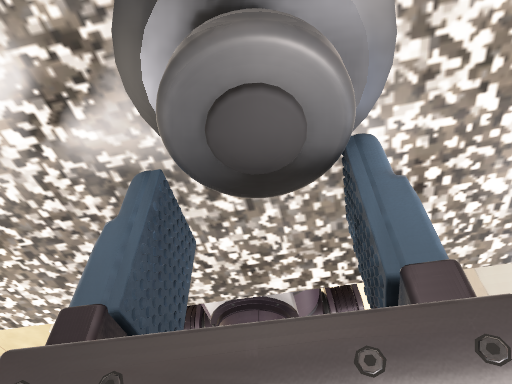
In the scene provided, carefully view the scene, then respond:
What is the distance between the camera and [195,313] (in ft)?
3.278

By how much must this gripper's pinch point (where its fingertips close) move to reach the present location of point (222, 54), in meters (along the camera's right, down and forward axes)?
(-0.010, -0.034, -0.041)

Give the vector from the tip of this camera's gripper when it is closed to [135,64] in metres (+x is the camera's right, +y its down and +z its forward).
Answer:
(-0.044, -0.047, 0.002)

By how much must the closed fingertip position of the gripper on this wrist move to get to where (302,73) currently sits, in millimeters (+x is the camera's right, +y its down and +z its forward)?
(10, -31, -38)

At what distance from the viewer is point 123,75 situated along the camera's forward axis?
13.9 cm

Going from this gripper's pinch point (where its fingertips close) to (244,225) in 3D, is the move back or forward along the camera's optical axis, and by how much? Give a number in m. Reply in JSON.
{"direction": "forward", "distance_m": 0.064}

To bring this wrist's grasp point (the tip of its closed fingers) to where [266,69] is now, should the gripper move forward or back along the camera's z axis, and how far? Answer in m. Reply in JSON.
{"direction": "back", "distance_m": 0.039}

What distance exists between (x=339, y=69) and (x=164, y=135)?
50 millimetres

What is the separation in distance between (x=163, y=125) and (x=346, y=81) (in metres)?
0.050

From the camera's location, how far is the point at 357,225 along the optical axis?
0.105m

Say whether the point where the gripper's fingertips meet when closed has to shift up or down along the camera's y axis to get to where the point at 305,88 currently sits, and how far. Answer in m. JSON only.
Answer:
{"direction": "up", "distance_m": 0.028}

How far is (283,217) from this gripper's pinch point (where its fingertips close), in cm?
6.2

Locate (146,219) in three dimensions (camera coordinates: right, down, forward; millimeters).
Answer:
(-31, 8, 106)

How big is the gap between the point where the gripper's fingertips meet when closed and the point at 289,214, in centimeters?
6.1

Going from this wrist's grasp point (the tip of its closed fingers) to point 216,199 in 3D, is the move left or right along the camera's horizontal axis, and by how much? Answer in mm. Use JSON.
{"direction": "left", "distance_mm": 21}

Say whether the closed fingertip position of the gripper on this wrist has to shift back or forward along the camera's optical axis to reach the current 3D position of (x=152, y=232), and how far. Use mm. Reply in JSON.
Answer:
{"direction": "back", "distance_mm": 23}

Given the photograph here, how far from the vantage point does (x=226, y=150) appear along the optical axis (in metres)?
0.103

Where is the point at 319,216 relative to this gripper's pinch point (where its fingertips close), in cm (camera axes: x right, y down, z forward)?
(3.1, 1.1, 6.0)

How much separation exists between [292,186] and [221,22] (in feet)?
0.170

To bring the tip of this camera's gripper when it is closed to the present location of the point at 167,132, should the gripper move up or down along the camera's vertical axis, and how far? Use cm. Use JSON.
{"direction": "up", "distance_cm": 1.8}
